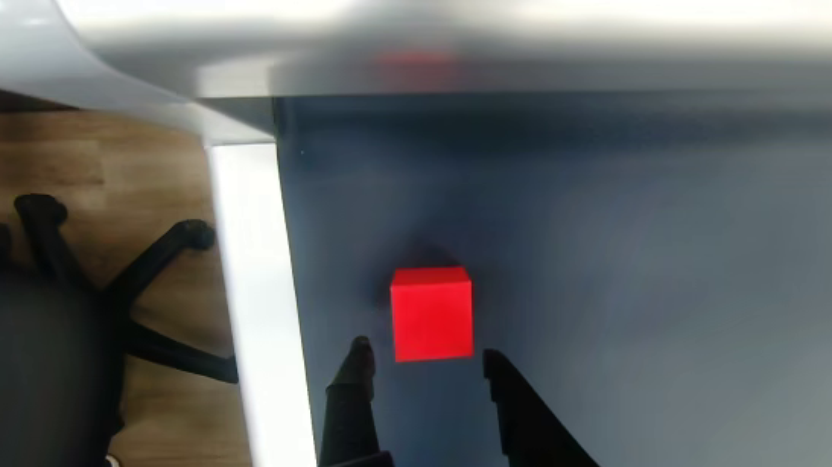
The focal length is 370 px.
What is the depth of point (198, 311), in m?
0.924
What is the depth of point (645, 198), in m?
0.184
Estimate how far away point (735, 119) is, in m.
0.184
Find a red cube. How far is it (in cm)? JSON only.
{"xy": [431, 314], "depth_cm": 14.6}
